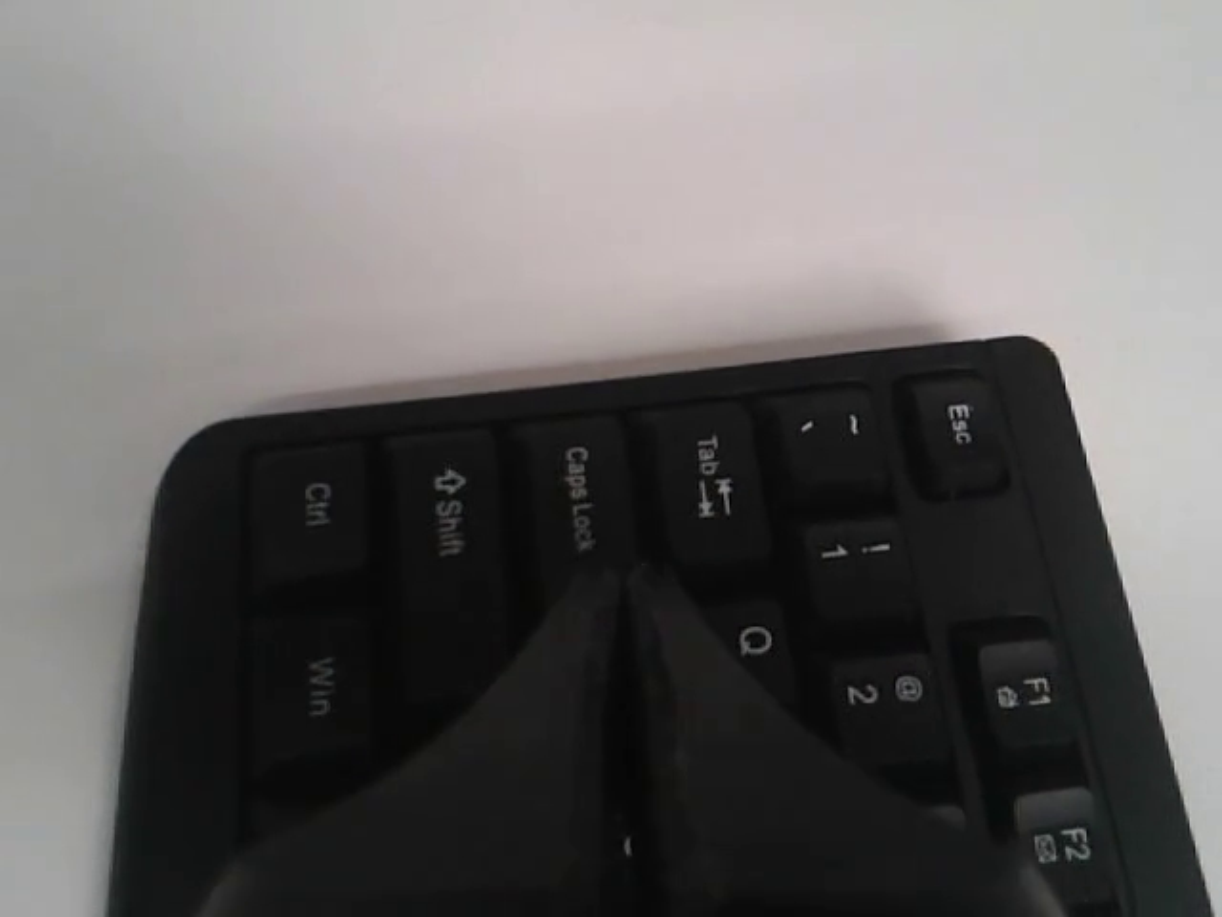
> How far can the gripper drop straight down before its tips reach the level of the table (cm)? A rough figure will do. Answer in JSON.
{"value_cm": 3}
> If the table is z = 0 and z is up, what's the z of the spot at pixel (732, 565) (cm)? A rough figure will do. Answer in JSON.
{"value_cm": 2}
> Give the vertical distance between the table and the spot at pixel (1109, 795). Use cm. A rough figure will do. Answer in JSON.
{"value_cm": 2}
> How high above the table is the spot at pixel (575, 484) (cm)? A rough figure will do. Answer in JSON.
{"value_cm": 2}
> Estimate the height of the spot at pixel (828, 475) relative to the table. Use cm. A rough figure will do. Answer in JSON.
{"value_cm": 2}
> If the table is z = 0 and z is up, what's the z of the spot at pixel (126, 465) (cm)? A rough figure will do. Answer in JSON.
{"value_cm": 0}
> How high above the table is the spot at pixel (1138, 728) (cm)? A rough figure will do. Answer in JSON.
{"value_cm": 2}
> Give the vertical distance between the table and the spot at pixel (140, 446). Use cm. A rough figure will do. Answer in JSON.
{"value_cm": 0}
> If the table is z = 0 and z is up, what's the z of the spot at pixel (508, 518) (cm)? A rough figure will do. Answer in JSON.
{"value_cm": 2}
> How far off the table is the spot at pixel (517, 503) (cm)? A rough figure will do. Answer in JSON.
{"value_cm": 2}
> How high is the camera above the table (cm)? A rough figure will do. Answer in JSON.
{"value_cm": 15}
